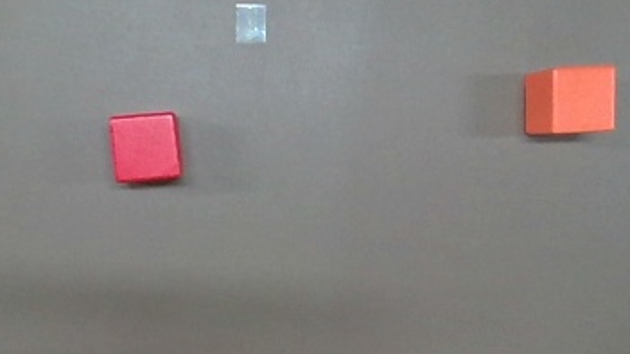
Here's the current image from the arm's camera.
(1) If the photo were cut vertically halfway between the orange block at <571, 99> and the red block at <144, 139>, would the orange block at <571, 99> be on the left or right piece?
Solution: right
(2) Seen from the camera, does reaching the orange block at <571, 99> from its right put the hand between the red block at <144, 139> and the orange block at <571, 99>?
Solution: no
